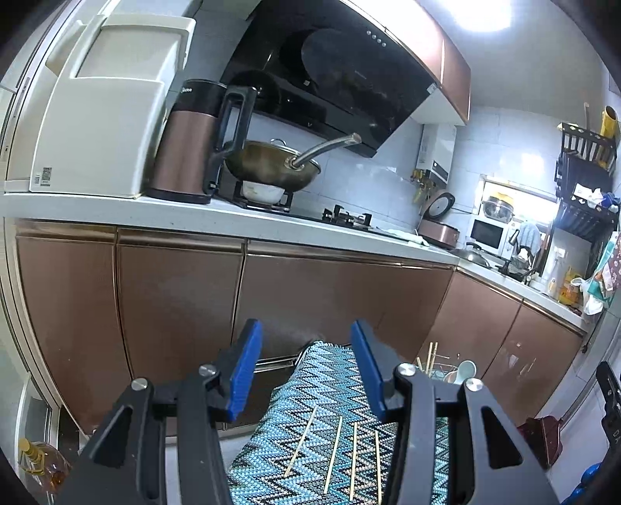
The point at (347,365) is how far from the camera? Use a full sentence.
From where the picture was taken, the point at (347,365) is about 23.8 inches away.

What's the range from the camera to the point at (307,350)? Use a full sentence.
Seen from the camera, the point at (307,350) lies at a depth of 25.9 inches.

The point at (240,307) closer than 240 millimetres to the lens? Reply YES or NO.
NO

